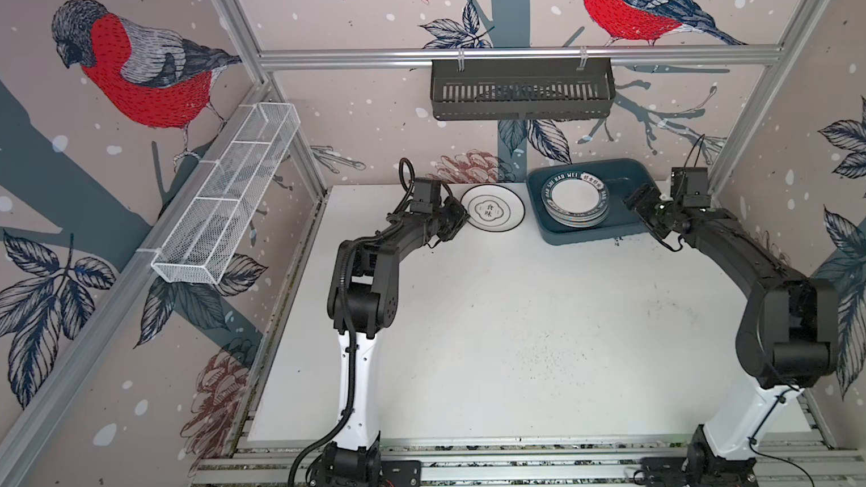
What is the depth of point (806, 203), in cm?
87.8
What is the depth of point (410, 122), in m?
1.106
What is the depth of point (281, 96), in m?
1.022
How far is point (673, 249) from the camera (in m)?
0.814
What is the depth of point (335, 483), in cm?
68.5
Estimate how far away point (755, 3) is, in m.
0.879
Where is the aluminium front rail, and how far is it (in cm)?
(460, 477), 75.6 cm
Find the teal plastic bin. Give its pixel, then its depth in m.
(553, 231), 1.076 m
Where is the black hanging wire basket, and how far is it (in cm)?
(495, 89), 107.5 cm
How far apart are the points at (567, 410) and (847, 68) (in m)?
0.842
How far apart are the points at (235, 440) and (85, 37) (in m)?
0.743
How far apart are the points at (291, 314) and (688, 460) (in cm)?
87.0
